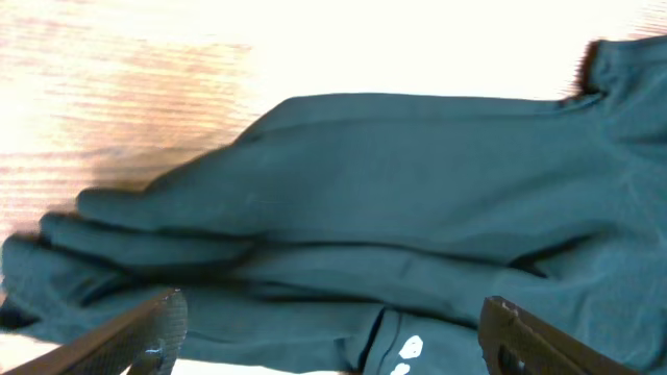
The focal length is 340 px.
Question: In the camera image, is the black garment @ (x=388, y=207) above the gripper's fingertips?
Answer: Yes.

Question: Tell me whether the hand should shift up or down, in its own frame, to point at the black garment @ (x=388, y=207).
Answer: Down.

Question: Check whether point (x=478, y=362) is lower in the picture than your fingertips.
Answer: Yes.

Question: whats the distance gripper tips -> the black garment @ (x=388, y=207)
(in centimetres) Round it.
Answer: 19 cm.

